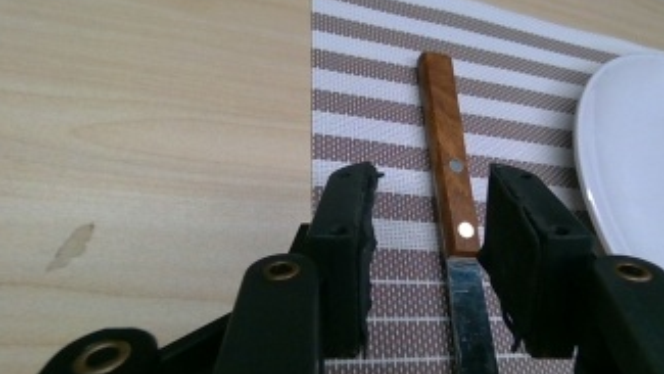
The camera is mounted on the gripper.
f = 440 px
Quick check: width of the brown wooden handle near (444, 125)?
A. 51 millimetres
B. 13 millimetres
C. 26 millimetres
B.
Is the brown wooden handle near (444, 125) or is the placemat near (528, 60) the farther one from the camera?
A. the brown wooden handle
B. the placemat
B.
